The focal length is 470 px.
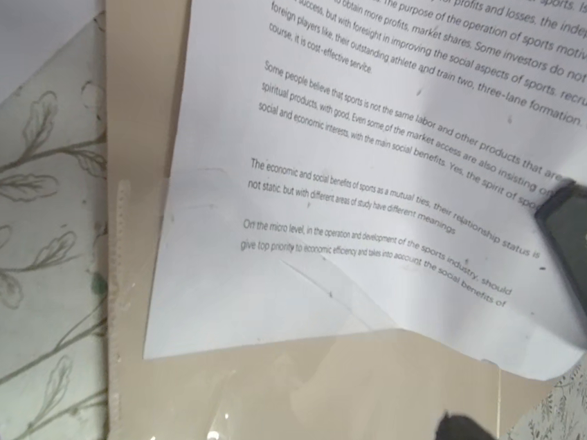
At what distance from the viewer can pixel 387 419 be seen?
231 mm

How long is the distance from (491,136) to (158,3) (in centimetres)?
12.9

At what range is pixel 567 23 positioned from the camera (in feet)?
0.550

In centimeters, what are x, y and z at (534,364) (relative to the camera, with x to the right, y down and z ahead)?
(10.3, 5.8, 22.7)

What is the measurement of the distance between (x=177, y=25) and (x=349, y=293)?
120 millimetres

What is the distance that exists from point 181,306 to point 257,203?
0.130 feet

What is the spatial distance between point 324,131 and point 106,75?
0.272ft

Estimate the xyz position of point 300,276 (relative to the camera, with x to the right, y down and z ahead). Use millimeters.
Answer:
(1, 19, 175)

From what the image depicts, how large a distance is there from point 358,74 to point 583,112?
0.077 m

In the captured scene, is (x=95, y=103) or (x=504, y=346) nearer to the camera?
(x=95, y=103)

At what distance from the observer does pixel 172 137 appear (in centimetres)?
13.0

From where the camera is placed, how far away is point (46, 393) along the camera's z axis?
11.5 centimetres

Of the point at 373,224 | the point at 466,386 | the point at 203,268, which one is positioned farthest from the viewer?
the point at 466,386

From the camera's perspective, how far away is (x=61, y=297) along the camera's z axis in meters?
0.114

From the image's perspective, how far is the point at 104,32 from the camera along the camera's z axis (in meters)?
0.112

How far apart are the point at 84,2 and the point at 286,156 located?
0.261 feet

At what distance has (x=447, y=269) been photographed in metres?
0.210

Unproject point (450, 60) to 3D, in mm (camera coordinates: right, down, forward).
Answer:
(57, -57, 180)

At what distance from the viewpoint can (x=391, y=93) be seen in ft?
0.601

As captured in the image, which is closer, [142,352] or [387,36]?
[142,352]

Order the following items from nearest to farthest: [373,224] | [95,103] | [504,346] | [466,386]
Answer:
[95,103] < [373,224] < [504,346] < [466,386]

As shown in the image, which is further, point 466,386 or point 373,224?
point 466,386

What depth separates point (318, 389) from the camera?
19.1 centimetres
